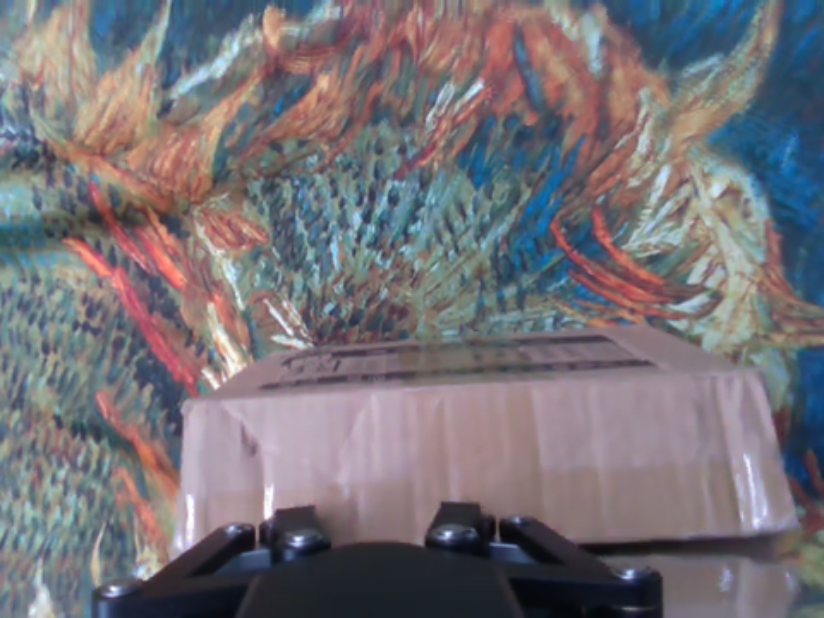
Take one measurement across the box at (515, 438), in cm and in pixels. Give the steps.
Real span ≈ 20.4 cm
Opposite edges: (182, 454), (773, 427)
Span in pixels = sqrt((773 - 182)^2 + (454 - 427)^2) = 592 px
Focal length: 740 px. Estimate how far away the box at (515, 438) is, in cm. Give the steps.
Distance = focal length * real span / span in pixels = 740 * 20.4 / 592 = 25.5 cm
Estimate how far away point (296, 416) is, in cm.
25.6
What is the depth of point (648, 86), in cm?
38.6
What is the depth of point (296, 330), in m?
0.40
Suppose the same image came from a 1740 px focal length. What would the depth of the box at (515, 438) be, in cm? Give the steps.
Distance = focal length * real span / span in pixels = 1740 * 20.4 / 592 = 60.0 cm
